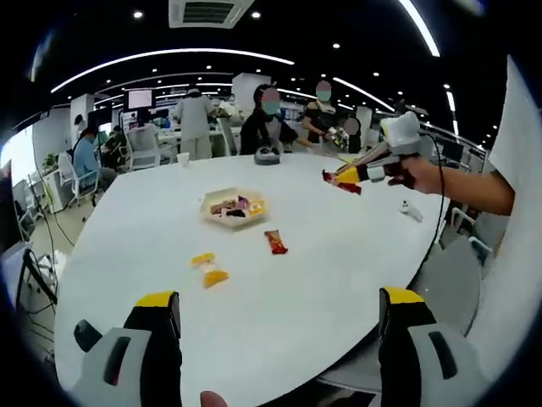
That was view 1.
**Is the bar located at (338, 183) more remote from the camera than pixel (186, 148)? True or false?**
False.

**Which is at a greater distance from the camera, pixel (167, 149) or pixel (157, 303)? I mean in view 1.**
Pixel (167, 149).

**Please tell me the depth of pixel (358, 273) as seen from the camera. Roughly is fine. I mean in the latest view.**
35 centimetres.

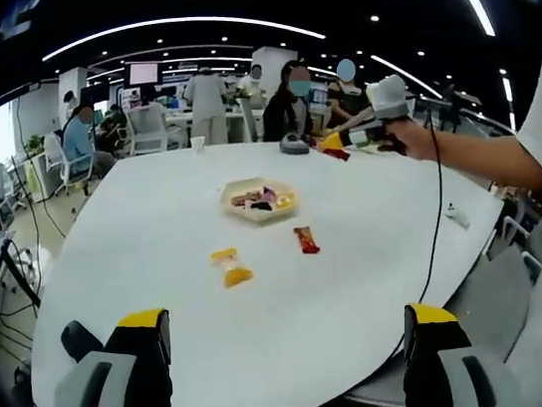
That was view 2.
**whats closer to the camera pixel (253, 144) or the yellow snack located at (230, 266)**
The yellow snack located at (230, 266).

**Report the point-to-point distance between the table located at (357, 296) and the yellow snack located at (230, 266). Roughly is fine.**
22 centimetres.

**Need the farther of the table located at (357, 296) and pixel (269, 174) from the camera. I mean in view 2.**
Pixel (269, 174).

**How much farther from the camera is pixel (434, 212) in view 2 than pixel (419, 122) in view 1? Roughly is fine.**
39 centimetres.

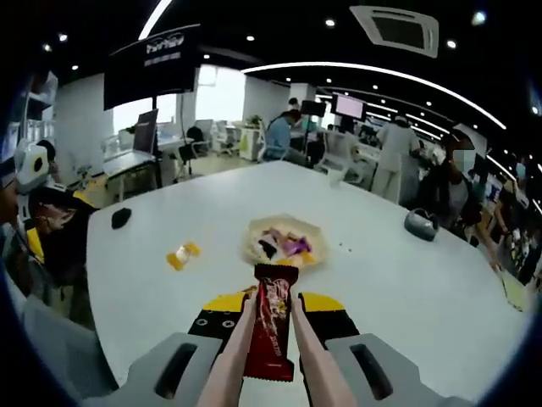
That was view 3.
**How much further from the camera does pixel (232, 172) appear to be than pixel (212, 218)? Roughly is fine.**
39 centimetres.

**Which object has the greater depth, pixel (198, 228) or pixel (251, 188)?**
Pixel (251, 188).

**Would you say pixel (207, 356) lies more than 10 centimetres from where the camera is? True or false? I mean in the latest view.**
False.

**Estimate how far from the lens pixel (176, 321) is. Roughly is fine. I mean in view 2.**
26 centimetres.

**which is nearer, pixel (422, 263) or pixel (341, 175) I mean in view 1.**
Pixel (341, 175).

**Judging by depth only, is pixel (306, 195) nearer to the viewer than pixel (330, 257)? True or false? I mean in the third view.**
False.

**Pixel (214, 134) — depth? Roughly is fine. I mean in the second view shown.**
242 centimetres.

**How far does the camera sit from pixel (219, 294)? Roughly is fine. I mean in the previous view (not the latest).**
31 centimetres.

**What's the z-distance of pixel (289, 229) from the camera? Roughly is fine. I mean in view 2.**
48 centimetres.

